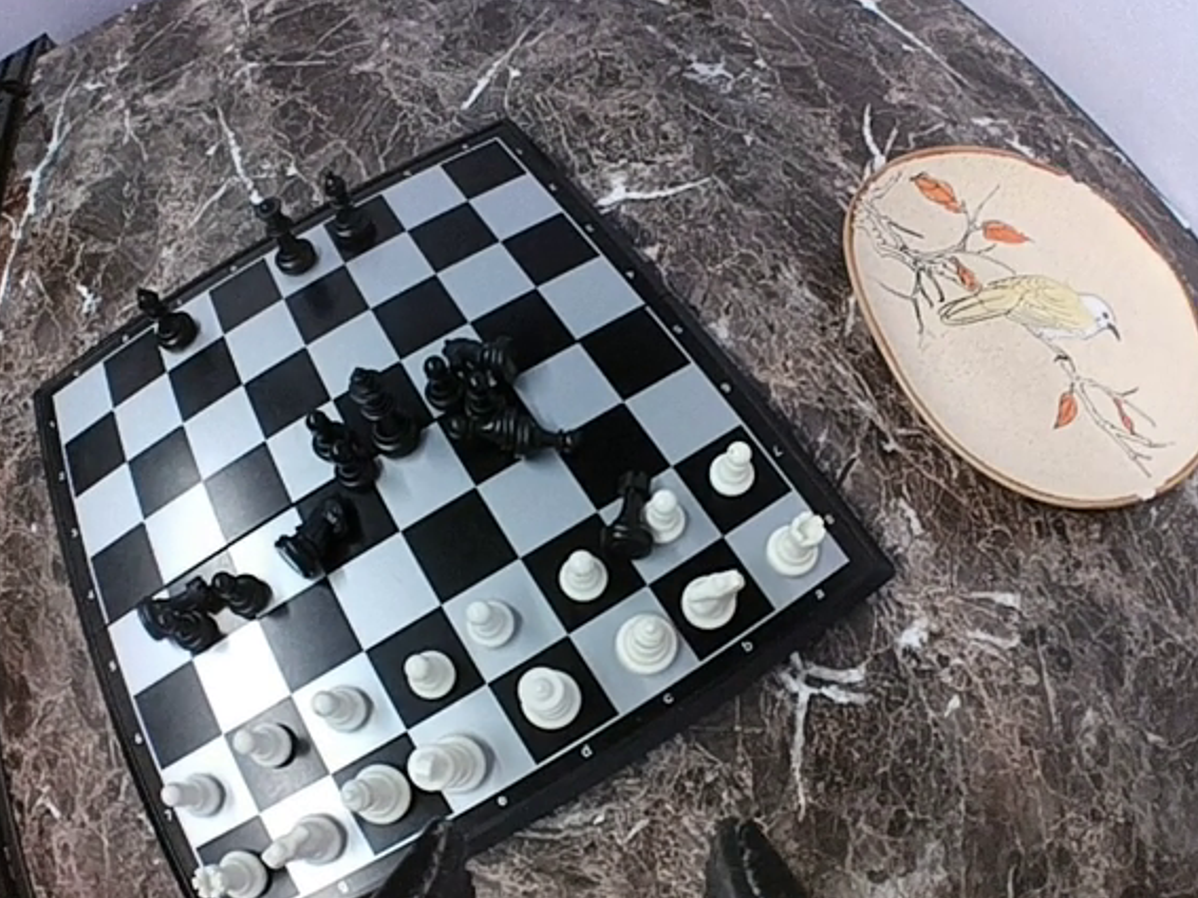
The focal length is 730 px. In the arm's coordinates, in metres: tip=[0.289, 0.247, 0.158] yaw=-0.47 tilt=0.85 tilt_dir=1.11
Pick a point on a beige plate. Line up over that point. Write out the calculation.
Beige plate: pixel (1040, 334)
Where the gripper would land: (597, 809)
Error right in the image ≈ 0.205 m
Error up in the image ≈ 0.184 m
Image right, in the arm's axes = (cos(yaw), sin(yaw)) = (cos(-0.47), sin(-0.47)) = (0.892, -0.453)
Image up, in the arm's axes = (-sin(yaw), cos(yaw)) = (0.453, 0.892)
Move = error right × image right + error up × image up = 0.205 × (0.892, -0.453) + 0.184 × (0.453, 0.892) = (0.266, 0.071) m
New position = tip + move = (0.289, 0.247) + (0.266, 0.071) = (0.555, 0.318) m
Distance to move = √(0.266² + 0.071²) = 0.275 m
Lined up before moving (within 0.02 m)? 0.275 ≥ 0.02, so no
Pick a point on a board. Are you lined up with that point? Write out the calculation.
Board: pixel (180, 463)
Where the gripper would land: (597, 809)
Error right in the image ≈ -0.170 m
Error up in the image ≈ 0.125 m
Image right, in the arm's axes = (cos(yaw), sin(yaw)) = (cos(-0.47), sin(-0.47)) = (0.892, -0.453)
Image up, in the arm's axes = (-sin(yaw), cos(yaw)) = (0.453, 0.892)
Move = error right × image right + error up × image up = -0.170 × (0.892, -0.453) + 0.125 × (0.453, 0.892) = (-0.095, 0.189) m
New position = tip + move = (0.289, 0.247) + (-0.095, 0.189) = (0.194, 0.436) m
Distance to move = √((-0.095)² + 0.189²) = 0.212 m
Lined up (within 0.02 m)? 0.212 ≥ 0.02, so no
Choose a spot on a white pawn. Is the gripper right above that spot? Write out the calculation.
White pawn: pixel (791, 548)
Where the gripper would land: (597, 809)
Error right in the image ≈ 0.066 m
Error up in the image ≈ 0.083 m
Image right, in the arm's axes = (cos(yaw), sin(yaw)) = (cos(-0.47), sin(-0.47)) = (0.892, -0.453)
Image up, in the arm's axes = (-sin(yaw), cos(yaw)) = (0.453, 0.892)
Move = error right × image right + error up × image up = 0.066 × (0.892, -0.453) + 0.083 × (0.453, 0.892) = (0.096, 0.044) m
New position = tip + move = (0.289, 0.247) + (0.096, 0.044) = (0.385, 0.291) m
Distance to move = √(0.096² + 0.044²) = 0.106 m
Lined up (within 0.02 m)? 0.106 ≥ 0.02, so no
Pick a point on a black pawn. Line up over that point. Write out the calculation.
Black pawn: pixel (294, 256)
Where the gripper would land: (597, 809)
Error right in the image ≈ -0.133 m
Error up in the image ≈ 0.223 m
Image right, in the arm's axes = (cos(yaw), sin(yaw)) = (cos(-0.47), sin(-0.47)) = (0.892, -0.453)
Image up, in the arm's axes = (-sin(yaw), cos(yaw)) = (0.453, 0.892)
Move = error right × image right + error up × image up = -0.133 × (0.892, -0.453) + 0.223 × (0.453, 0.892) = (-0.018, 0.259) m
New position = tip + move = (0.289, 0.247) + (-0.018, 0.259) = (0.271, 0.506) m
Distance to move = √((-0.018)² + 0.259²) = 0.260 m
Lined up before moving (within 0.02 m)? 0.260 ≥ 0.02, so no
